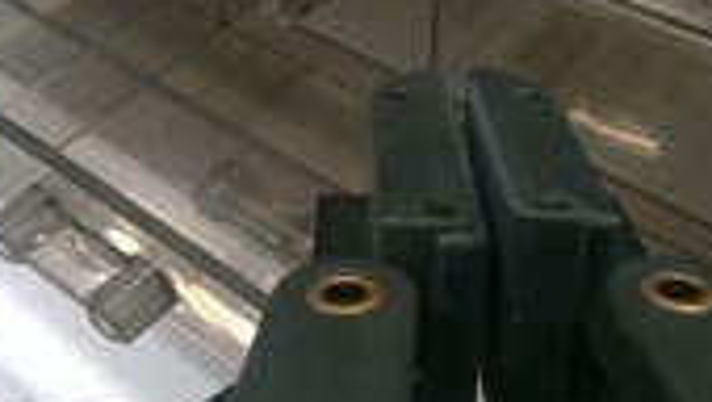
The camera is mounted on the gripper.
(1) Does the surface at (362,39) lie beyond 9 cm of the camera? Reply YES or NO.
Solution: YES
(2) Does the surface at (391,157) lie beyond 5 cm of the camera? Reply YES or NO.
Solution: YES
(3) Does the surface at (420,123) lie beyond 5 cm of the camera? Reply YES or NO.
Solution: YES
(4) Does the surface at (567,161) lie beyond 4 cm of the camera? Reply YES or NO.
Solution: YES
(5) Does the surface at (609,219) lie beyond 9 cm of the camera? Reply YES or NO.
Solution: NO
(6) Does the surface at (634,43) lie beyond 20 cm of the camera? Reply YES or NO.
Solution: NO
